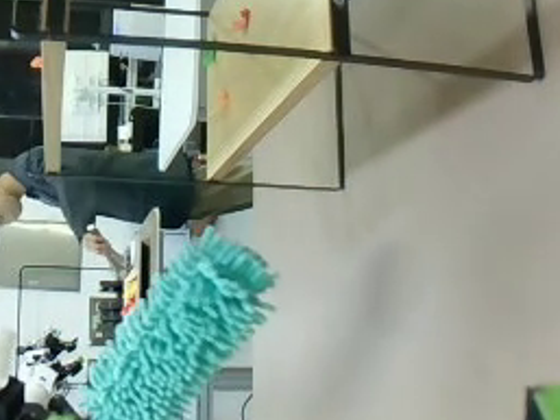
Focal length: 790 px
Along the viewing direction, how far away is the shelf at <284, 5>? About 0.583 m
Find the distance between pixel <317, 42> and the camera. About 0.521 m
Not the pixel distance, the real one: how far is the shelf at <284, 5> from pixel <454, 301>? About 0.278 m
